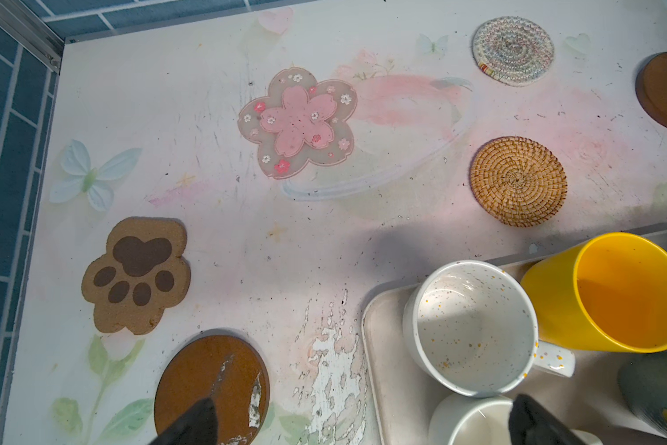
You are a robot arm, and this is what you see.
Which side of the scraped brown disc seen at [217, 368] would you tap to send it toward the middle of the picture, right or left?
=> Left.
Which side edge, right or left, would the tan paw coaster seen at [137, 279] leave the frame through if it took the shortest horizontal path out?
=> Left.
